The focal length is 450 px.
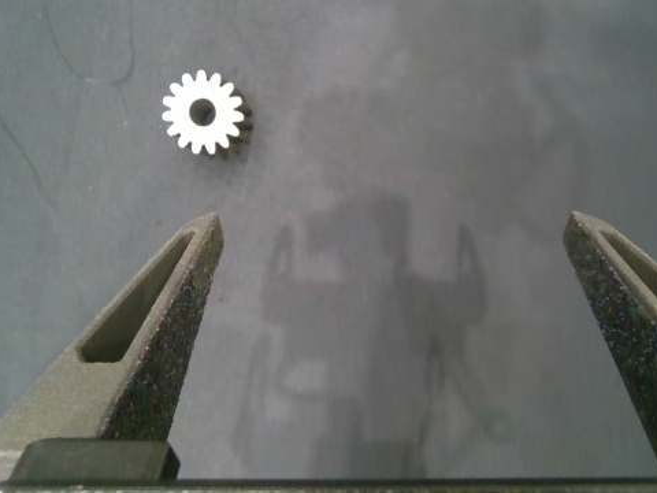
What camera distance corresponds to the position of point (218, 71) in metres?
0.26

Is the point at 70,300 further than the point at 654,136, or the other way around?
the point at 70,300

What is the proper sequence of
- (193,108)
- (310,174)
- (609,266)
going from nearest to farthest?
(609,266)
(193,108)
(310,174)

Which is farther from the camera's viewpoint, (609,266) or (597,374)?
(597,374)

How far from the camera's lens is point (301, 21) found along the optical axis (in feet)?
0.82

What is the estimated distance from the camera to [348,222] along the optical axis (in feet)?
0.86

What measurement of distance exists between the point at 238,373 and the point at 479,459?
0.16 metres

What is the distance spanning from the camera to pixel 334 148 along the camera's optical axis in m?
0.26

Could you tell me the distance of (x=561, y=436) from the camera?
268 mm

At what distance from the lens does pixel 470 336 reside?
0.869 feet

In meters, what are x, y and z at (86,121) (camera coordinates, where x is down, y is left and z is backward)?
(-0.073, 0.139, -0.264)

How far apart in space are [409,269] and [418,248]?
0.01 m

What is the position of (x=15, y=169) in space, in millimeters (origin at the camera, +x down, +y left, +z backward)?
(-45, 183, -270)

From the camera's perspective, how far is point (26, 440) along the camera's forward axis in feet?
0.22

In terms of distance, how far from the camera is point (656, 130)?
0.24 metres

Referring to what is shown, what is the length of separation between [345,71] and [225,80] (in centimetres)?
6.9

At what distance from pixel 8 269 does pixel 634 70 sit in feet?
1.26

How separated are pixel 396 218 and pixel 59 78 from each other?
210 millimetres

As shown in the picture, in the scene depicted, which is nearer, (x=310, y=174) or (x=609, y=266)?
(x=609, y=266)

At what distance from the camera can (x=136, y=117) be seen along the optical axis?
0.859 ft

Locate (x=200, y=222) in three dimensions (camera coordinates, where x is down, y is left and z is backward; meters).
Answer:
(-0.006, 0.034, -0.121)

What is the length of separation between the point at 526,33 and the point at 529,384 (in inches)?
8.12

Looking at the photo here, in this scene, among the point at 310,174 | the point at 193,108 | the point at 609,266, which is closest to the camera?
the point at 609,266
